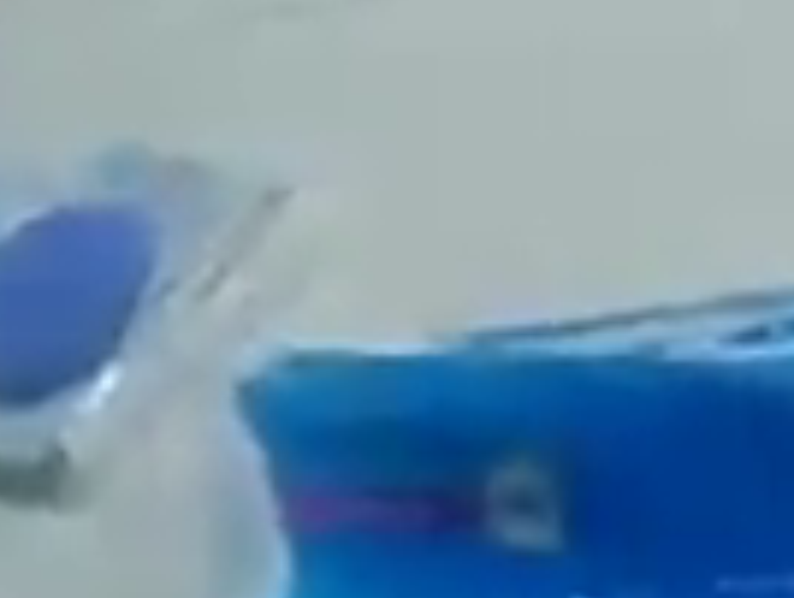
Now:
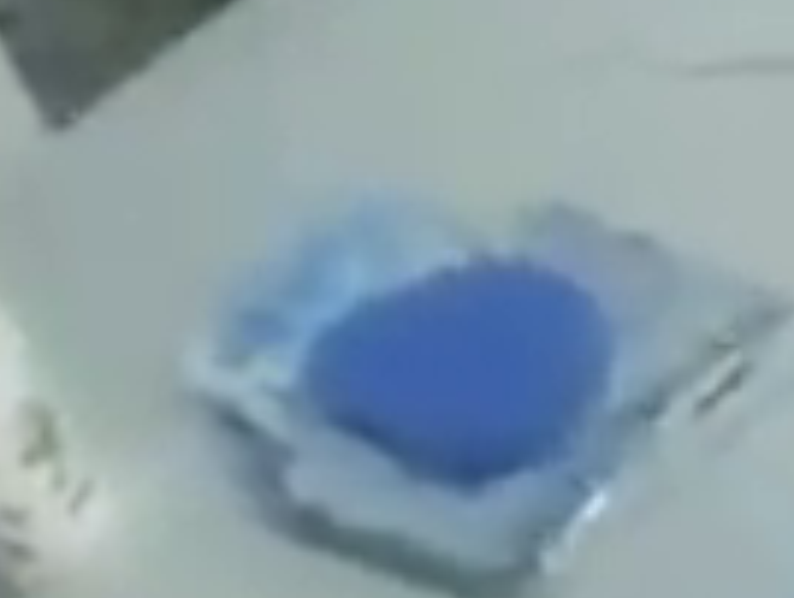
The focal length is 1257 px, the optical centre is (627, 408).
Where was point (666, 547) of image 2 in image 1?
[194, 419]
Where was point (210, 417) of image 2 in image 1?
out of view
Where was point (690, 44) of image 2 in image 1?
out of view
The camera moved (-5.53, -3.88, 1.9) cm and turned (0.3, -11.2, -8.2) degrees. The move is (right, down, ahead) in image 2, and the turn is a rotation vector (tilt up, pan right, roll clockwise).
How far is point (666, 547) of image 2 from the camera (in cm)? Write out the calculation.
Same point in image 1: (194, 419)
Lens distortion: too large to triangulate
Estimated depth ~ 28.8 cm
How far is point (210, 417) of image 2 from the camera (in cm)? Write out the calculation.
Same point in image 1: out of view, so can't triangulate
Estimated depth ~ 41.6 cm
